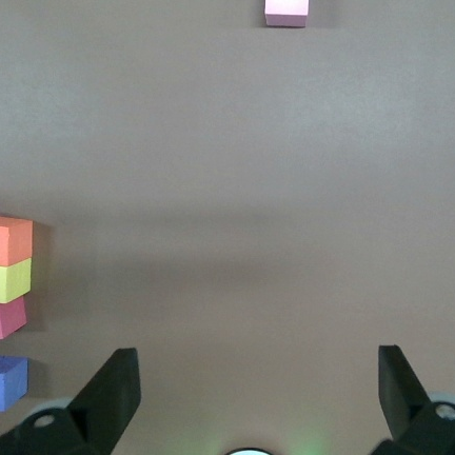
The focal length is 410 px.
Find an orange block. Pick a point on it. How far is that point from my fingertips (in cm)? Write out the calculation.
Where the fingertips would meet: at (260, 352), depth ≈ 16.4 cm
Orange block: at (0, 238), depth ≈ 60.5 cm
Forward = object depth - fingertip depth = 60.5 - 16.4 = 44.1 cm
Right of the fingertips ≈ -41.9 cm
Down from the fingertips ≈ -0.8 cm
Distance = sqrt(forward^2 + right^2 + down^2) = sqrt(44.1^2 + (-41.9)^2 + (-0.8)^2) = 60.8 cm
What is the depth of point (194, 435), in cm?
71.7
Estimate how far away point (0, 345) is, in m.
0.70
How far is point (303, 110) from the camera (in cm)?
63.5
